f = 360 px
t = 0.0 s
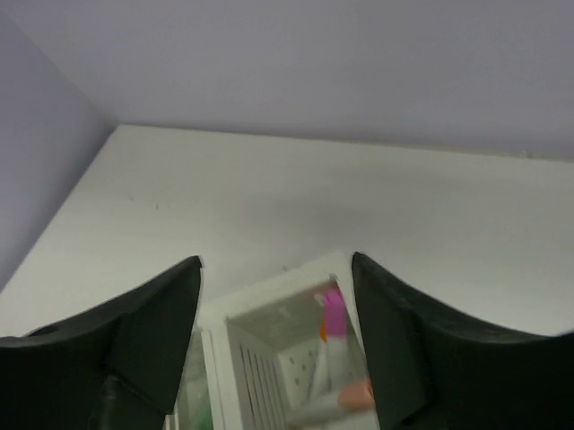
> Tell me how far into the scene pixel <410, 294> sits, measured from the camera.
0.099 meters
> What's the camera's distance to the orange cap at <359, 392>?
0.184 meters
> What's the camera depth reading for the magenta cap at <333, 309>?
0.207 meters
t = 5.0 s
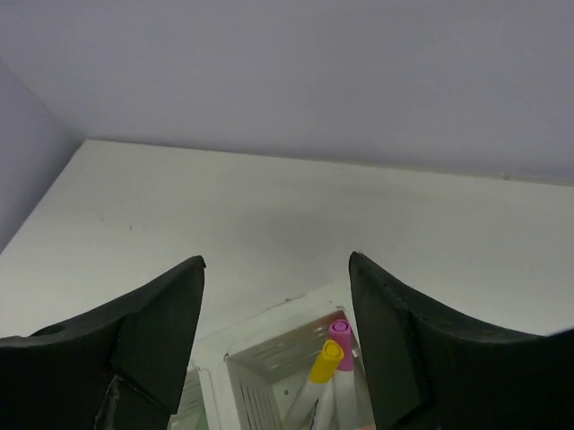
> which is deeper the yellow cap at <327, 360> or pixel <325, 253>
pixel <325, 253>
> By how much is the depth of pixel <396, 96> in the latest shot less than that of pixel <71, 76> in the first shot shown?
0.199 meters
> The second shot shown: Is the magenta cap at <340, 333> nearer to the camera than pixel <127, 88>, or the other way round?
the magenta cap at <340, 333>
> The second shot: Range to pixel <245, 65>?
0.356 meters
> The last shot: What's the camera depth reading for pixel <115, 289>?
0.405 meters
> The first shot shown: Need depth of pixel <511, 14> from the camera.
0.257 meters
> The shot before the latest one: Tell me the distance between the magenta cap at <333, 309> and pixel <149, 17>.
0.367 meters
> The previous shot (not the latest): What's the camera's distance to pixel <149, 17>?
0.380 meters
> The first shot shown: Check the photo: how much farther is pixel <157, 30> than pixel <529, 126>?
0.061 meters
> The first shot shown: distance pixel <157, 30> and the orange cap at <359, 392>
0.409 meters
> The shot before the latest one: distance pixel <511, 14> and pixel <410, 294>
0.267 meters
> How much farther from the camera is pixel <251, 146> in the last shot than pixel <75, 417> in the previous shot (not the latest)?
0.401 meters
